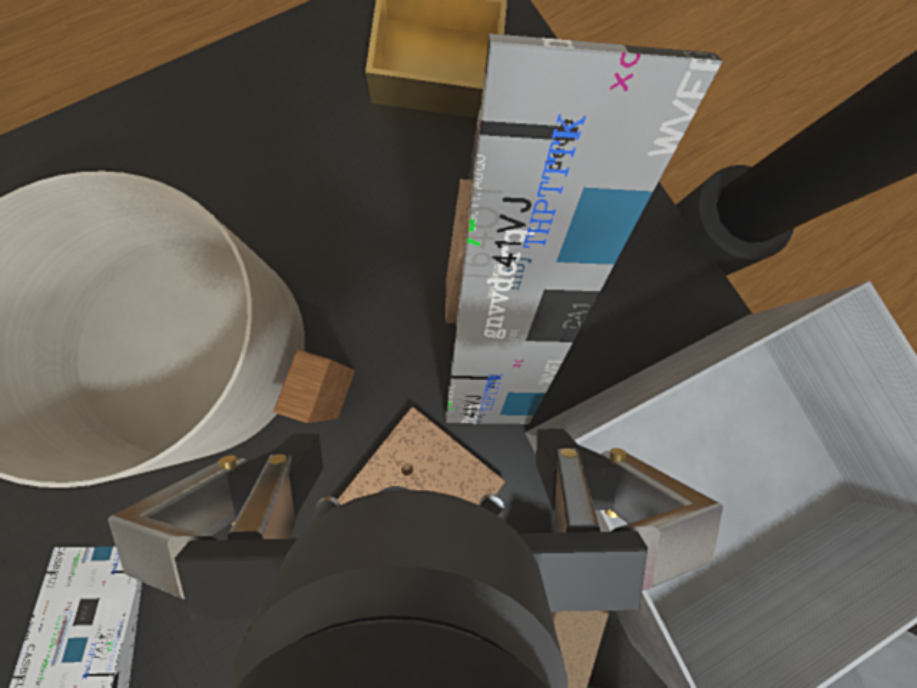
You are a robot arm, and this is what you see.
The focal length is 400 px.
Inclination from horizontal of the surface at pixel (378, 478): 0 degrees
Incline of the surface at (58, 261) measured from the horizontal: 89 degrees
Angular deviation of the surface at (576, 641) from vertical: 90 degrees
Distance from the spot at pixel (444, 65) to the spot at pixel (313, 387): 322 mm
